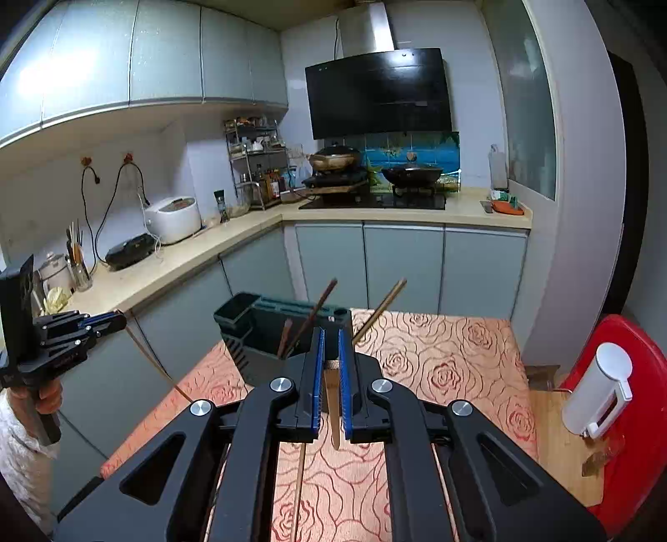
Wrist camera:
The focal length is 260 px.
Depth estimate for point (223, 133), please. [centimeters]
Approximately 129.8 cm.

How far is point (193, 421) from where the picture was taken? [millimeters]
Approximately 55 mm.

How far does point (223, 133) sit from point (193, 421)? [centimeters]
Approximately 165.1 cm.

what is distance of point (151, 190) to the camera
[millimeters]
Approximately 1175 mm.

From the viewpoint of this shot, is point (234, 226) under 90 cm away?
No.

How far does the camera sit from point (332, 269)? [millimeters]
Approximately 1331 mm.

